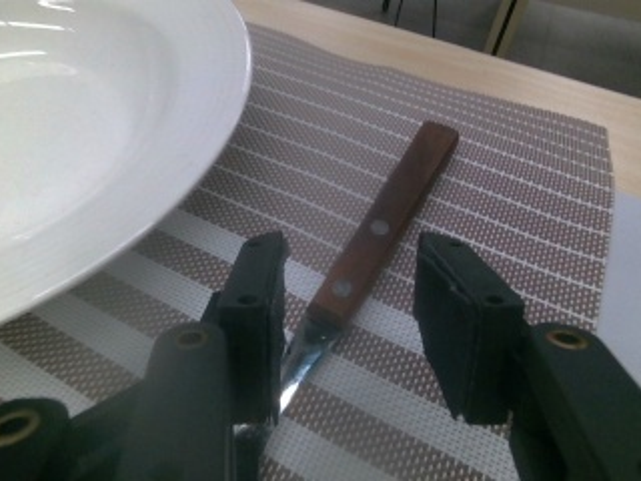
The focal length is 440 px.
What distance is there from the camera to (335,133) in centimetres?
18.5

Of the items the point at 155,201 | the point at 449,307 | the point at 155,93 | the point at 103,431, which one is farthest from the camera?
the point at 155,93

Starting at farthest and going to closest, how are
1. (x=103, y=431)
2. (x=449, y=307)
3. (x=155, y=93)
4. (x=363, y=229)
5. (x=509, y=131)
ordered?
(x=509, y=131) → (x=155, y=93) → (x=363, y=229) → (x=449, y=307) → (x=103, y=431)

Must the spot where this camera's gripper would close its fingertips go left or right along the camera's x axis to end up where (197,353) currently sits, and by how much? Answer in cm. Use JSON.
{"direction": "left", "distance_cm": 2.5}

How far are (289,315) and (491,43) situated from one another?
53.30 inches

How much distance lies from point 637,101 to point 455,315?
230mm

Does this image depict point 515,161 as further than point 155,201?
Yes

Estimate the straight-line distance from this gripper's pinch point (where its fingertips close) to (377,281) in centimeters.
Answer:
3.6

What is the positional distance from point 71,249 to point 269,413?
71 millimetres

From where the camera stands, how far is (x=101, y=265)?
105mm

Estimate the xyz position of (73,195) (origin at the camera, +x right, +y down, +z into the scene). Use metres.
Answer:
(-0.088, -0.016, 0.153)

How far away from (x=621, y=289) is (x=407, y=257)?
7.1cm

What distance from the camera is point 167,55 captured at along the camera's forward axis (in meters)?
0.172

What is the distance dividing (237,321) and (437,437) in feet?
0.249

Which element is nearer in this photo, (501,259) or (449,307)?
(449,307)

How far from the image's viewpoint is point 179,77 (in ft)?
0.530

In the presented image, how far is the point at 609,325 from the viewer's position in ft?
0.452

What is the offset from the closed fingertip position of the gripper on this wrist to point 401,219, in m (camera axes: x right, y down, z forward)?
(0.021, -0.014, 0.037)

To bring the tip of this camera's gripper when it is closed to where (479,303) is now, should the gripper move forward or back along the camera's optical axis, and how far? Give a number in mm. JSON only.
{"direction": "back", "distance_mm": 41}

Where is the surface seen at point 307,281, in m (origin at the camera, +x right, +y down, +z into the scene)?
(-0.004, 0.014, 0.144)

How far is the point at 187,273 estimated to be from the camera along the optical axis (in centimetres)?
14.4

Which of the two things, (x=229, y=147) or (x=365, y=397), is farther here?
(x=229, y=147)

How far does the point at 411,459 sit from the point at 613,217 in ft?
0.388

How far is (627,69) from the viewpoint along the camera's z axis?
3.908 ft

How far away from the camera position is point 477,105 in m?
0.216

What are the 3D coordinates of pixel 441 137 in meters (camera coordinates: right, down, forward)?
(0.048, -0.041, 0.172)

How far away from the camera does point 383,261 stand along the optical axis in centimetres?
14.5
